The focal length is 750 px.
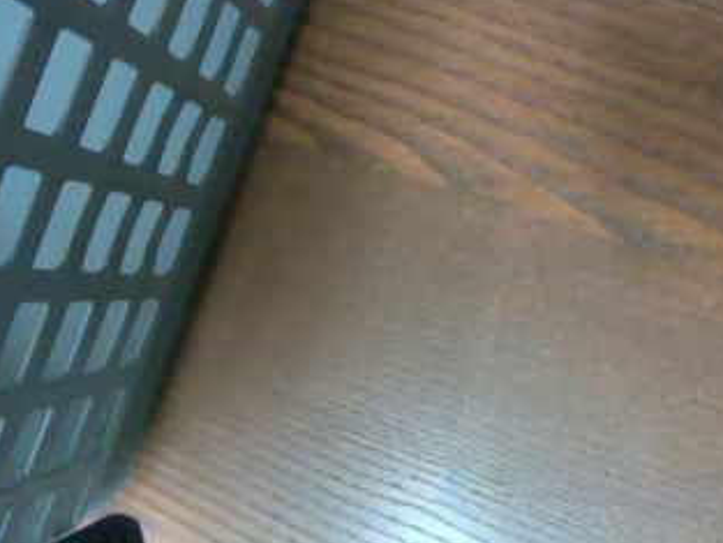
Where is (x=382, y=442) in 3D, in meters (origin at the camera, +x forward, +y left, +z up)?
(0.324, -0.010, -0.074)

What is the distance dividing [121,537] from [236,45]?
0.242 m

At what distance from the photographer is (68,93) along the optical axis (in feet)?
0.774

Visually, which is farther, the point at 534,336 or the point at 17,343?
the point at 534,336

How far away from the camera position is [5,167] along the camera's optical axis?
221 mm

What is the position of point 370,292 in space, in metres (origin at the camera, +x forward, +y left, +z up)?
(0.331, -0.005, -0.009)

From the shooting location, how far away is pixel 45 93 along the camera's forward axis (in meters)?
0.228

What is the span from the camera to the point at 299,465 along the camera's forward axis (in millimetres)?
335

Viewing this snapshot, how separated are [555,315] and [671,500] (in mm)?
89

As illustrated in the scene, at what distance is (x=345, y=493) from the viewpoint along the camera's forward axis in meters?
0.328

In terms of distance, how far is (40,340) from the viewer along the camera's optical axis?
0.864ft

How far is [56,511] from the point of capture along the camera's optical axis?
1.029 ft

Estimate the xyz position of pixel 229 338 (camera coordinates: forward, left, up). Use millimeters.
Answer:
(350, 57, -30)

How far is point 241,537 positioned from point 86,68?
20.7 cm

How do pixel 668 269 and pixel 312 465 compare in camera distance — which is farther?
pixel 312 465

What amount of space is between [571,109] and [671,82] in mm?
43

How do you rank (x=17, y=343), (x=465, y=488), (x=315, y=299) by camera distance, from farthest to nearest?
(x=315, y=299), (x=465, y=488), (x=17, y=343)

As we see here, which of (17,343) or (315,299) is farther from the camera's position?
(315,299)

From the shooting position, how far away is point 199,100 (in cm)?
30.1

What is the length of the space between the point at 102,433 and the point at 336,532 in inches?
4.10

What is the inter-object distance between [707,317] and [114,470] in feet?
0.866

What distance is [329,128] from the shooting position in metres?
0.342

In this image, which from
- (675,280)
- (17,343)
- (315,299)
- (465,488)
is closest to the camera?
(17,343)
